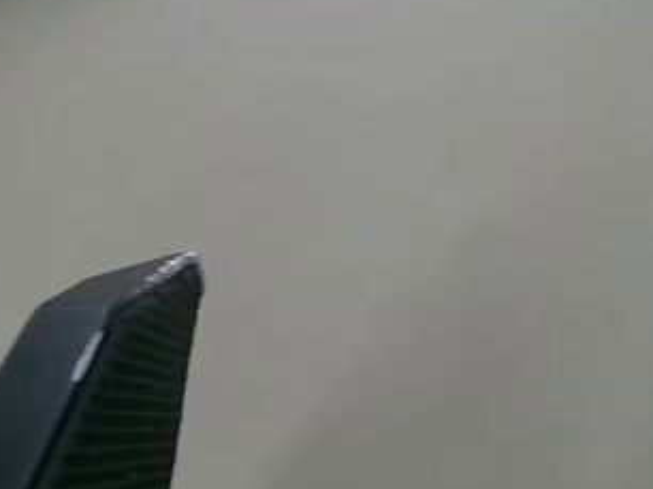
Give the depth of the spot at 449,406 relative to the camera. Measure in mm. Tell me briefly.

The spot at 449,406 appears at a camera distance of 120 mm.

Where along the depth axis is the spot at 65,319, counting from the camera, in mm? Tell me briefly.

The spot at 65,319 lies at roughly 73 mm from the camera.

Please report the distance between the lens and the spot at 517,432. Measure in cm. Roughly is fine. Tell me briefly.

From the viewpoint of this photo, the spot at 517,432 is 12 cm away.

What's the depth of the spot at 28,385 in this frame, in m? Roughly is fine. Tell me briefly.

The spot at 28,385 lies at roughly 0.07 m from the camera.

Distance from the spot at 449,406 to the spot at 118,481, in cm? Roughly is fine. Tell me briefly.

From the spot at 118,481 to the spot at 449,406 it is 6 cm.

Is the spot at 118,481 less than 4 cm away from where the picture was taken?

no

